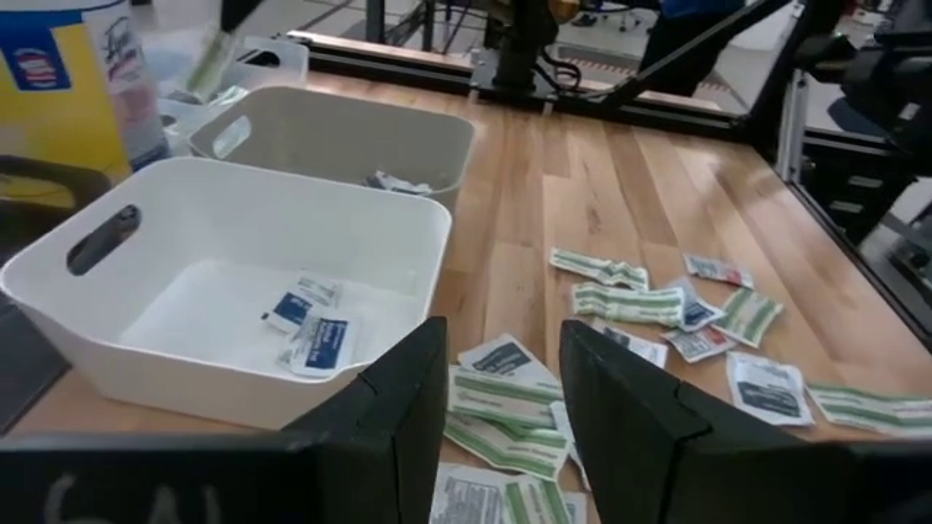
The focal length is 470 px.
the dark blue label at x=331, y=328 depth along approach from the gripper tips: 171 millimeters
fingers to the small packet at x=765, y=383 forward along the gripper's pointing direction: 178 millimeters
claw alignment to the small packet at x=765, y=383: Right by 192 millimeters / down by 130 millimeters
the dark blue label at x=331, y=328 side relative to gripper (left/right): Left
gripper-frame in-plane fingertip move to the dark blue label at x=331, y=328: Left by 98 millimeters / down by 84 millimeters
